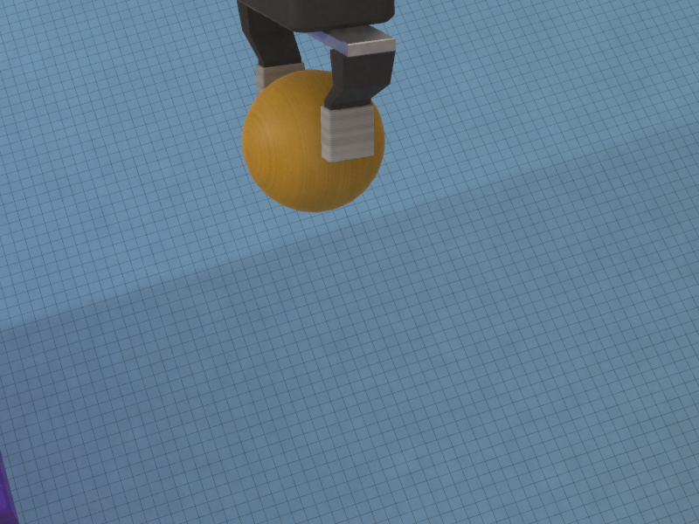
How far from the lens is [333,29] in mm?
701

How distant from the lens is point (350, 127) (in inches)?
28.24

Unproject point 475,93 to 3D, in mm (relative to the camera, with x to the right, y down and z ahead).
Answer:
(147, -196, 1823)

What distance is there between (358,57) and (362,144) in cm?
5.2

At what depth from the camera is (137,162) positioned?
5.829 feet

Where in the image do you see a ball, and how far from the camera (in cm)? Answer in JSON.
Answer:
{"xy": [297, 147], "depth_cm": 72.9}

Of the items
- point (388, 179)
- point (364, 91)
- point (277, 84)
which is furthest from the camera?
point (388, 179)

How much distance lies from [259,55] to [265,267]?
0.940 m

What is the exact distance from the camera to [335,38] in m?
0.689

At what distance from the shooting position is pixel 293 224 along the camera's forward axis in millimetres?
1738

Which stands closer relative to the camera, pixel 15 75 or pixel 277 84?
pixel 277 84

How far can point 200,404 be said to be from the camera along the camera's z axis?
5.365ft

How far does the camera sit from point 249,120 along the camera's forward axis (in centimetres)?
74.9

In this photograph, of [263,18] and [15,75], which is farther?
[15,75]

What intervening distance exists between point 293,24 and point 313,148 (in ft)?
0.206

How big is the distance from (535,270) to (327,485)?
1.098ft

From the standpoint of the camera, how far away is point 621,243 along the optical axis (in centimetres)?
172.8

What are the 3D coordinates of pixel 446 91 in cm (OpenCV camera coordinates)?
(11.2, -19.8, 182.4)
